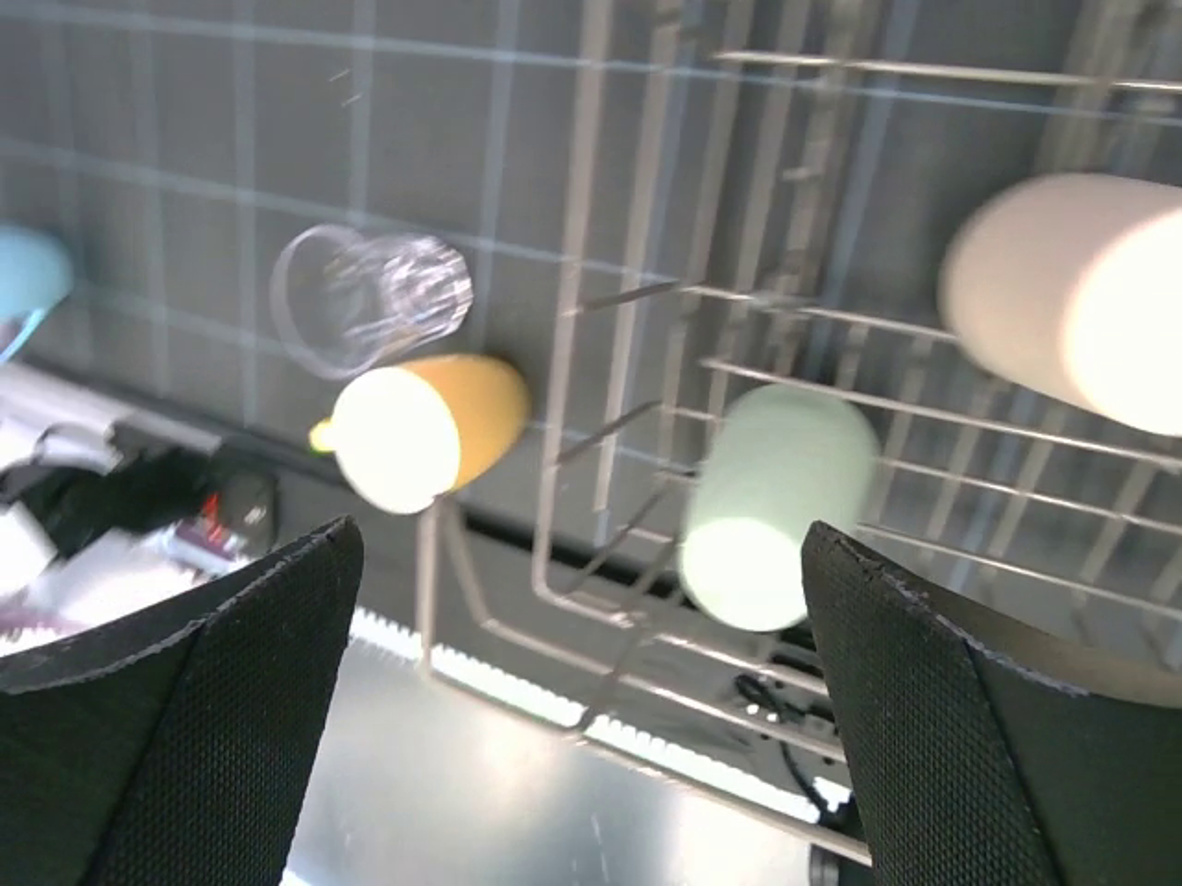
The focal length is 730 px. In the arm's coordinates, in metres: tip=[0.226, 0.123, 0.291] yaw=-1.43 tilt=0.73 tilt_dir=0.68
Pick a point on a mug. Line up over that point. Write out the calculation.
Mug: pixel (795, 453)
Spot straight below the gripper: (803, 355)
Error right in the picture ≈ 0.018 m
Error up in the picture ≈ -0.025 m
Picture right, in the arm's axes = (cos(yaw), sin(yaw)) = (cos(-1.43), sin(-1.43)) = (0.140, -0.990)
Picture up, in the arm's axes = (-sin(yaw), cos(yaw)) = (0.990, 0.140)
Move = error right · picture right + error up · picture up = 0.018 · (0.140, -0.990) + (-0.025) · (0.990, 0.140) = (-0.022, -0.021) m
New position = tip + move = (0.226, 0.123) + (-0.022, -0.021) = (0.204, 0.102) m
Length of the move = √((-0.022)² + (-0.021)²) = 0.030 m
Lined up before the move (within 0.02 m)? 0.030 ≥ 0.02, so no
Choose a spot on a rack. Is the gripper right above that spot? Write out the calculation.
Rack: pixel (769, 331)
Spot straight below the gripper: (803, 355)
Error right in the picture ≈ -0.019 m
Error up in the picture ≈ 0.012 m
Picture right, in the arm's axes = (cos(yaw), sin(yaw)) = (cos(-1.43), sin(-1.43)) = (0.140, -0.990)
Picture up, in the arm's axes = (-sin(yaw), cos(yaw)) = (0.990, 0.140)
Move = error right · picture right + error up · picture up = -0.019 · (0.140, -0.990) + 0.012 · (0.990, 0.140) = (0.009, 0.020) m
New position = tip + move = (0.226, 0.123) + (0.009, 0.020) = (0.235, 0.143) m
Length of the move = √(0.009² + 0.020²) = 0.022 m
Lined up (within 0.02 m)? 0.022 ≥ 0.02, so no
